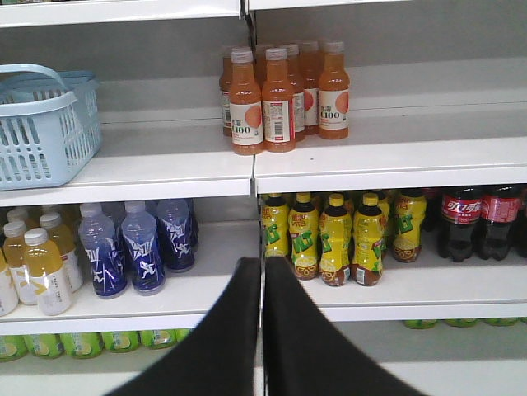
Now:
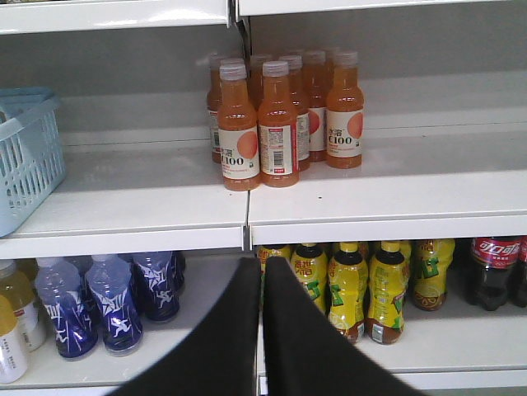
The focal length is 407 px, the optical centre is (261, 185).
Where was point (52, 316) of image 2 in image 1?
[91, 259]
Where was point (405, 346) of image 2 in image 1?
[383, 287]
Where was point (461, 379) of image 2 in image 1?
[429, 311]
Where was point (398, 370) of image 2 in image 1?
[377, 304]
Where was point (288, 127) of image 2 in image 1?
[286, 102]
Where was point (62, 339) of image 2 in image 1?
[99, 279]
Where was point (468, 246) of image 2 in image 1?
[439, 207]
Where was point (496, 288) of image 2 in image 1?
[462, 241]
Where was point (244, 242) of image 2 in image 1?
[250, 192]
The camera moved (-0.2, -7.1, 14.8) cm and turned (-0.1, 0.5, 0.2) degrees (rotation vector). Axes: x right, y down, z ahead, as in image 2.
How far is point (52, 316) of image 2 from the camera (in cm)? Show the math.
Match in image 1: (91, 259)
Lens distortion: small
Without the rotation = (91, 259) rotated by (0.1, -0.5, -0.2) degrees = (87, 259)
Shift in y = 259 - 316 = -57 px
Pixels from centre = 259 - 185 = 74 px
Depth = (focal length * move down - pixels from centre * move ahead) / shift = (407 * (-7.1) - 74 * 14.8) / (-57) = (-2889.7 - 1095.2) / (-57) = -3984.9 / (-57) = 69.9 cm
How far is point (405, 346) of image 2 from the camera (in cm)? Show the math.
Match in image 1: (383, 287)
Lens distortion: small
Without the rotation = (383, 287) rotated by (0.1, -0.5, -0.2) degrees = (379, 286)
Shift in y = 286 - 346 = -60 px
Pixels from centre = 286 - 185 = 101 px
Depth = (focal length * move down - pixels from centre * move ahead) / shift = (407 * (-7.1) - 101 * 14.8) / (-60) = (-2889.7 - 1494.8) / (-60) = -4384.5 / (-60) = 73.1 cm
